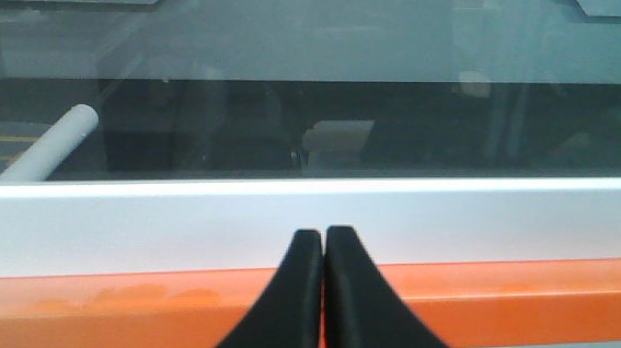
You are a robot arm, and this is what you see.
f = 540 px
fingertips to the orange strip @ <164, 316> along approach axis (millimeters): 56
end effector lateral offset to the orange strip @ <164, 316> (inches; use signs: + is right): -2
